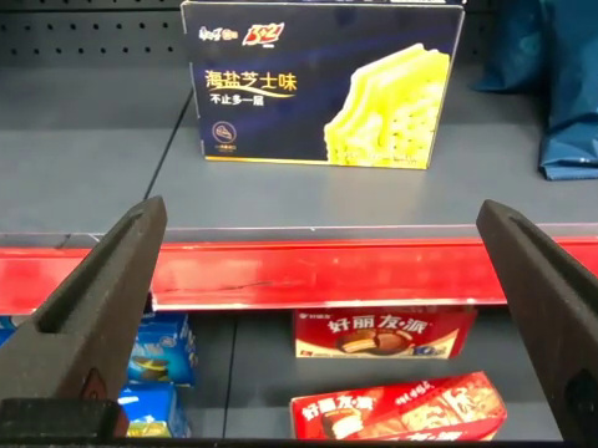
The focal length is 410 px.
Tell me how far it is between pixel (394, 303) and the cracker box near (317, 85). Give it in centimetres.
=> Around 15.2 cm.
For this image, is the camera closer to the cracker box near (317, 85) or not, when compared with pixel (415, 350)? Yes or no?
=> yes
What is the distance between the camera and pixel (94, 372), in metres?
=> The depth is 0.078 m.
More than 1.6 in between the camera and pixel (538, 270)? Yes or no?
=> yes
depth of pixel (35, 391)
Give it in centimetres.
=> It's roughly 6.4 cm from the lens.
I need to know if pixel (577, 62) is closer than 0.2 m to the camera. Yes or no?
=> no
